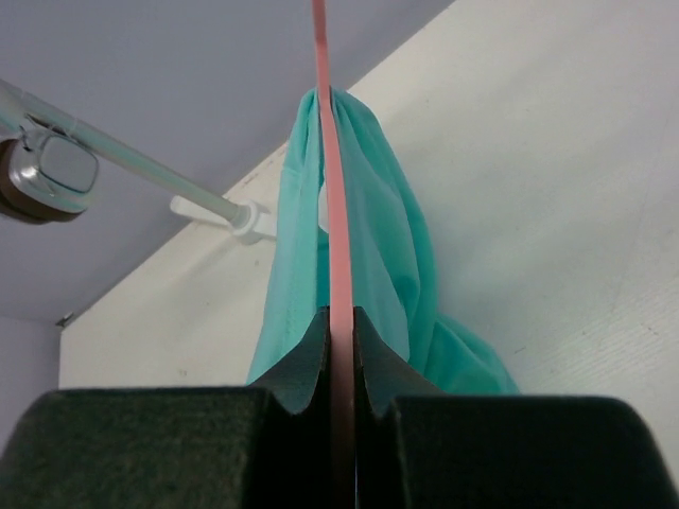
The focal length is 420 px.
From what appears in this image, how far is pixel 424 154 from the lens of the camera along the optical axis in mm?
486

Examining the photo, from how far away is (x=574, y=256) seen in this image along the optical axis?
362 mm

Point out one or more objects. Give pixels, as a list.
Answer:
- t-shirt (387, 244)

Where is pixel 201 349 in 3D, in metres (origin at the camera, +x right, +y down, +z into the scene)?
(-0.202, 0.121, 0.571)

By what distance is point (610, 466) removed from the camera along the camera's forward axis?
0.098ft

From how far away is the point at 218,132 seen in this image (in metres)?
0.623

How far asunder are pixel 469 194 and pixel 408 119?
14.3 centimetres

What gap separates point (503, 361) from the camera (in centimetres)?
36.3

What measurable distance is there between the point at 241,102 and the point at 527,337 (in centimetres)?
49.2

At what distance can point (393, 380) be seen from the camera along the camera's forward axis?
9.1 centimetres

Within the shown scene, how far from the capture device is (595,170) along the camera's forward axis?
14.86 inches

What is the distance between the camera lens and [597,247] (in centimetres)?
35.4

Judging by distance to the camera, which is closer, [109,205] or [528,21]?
[528,21]

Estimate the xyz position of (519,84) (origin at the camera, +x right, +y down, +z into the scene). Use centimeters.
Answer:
(18.7, -19.3, 45.1)

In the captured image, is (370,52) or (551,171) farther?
(370,52)

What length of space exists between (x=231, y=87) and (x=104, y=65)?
155 millimetres

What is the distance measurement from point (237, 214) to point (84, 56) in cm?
25.6

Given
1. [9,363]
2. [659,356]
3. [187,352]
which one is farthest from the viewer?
[9,363]
